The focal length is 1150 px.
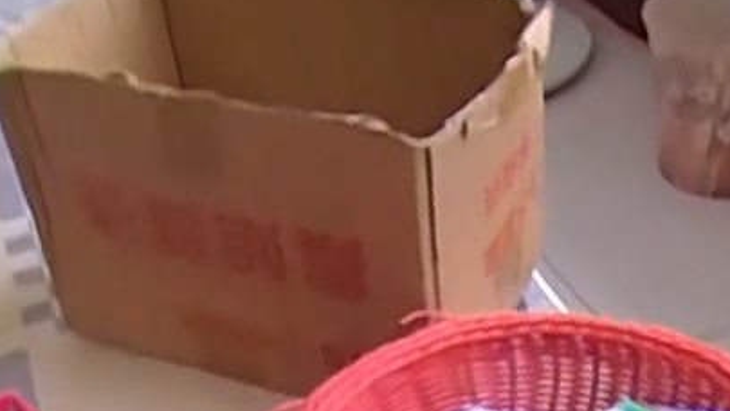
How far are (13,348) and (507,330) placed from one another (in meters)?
0.371

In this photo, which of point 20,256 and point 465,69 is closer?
point 465,69

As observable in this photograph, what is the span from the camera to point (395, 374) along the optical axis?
2.045 ft

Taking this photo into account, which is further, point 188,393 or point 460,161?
point 188,393

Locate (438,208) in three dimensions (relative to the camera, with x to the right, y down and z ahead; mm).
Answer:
(40, 1, 624)

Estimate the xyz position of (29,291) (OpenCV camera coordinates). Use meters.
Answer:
(-0.246, 0.063, 0.854)

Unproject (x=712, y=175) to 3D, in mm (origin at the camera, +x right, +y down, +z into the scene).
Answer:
(472, -40, 1549)

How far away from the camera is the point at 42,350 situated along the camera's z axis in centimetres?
80.5

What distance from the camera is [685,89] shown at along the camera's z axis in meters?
1.508

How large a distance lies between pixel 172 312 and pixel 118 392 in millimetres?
69

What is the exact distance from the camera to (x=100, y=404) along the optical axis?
759mm

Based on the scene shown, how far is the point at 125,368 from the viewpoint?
2.581ft

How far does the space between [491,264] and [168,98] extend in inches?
8.62

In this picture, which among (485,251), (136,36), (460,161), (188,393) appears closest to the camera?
(460,161)

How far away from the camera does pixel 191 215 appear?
70.7 cm

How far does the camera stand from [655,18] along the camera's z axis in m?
1.564

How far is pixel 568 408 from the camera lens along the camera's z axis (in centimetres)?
65.4

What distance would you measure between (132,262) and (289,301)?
10.5 centimetres

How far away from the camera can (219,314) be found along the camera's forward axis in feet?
2.455

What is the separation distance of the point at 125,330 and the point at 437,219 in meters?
0.249

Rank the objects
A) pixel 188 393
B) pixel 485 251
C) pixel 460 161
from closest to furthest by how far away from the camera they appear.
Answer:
pixel 460 161 < pixel 485 251 < pixel 188 393

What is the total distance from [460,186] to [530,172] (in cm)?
10.2

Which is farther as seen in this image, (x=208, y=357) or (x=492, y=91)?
(x=208, y=357)
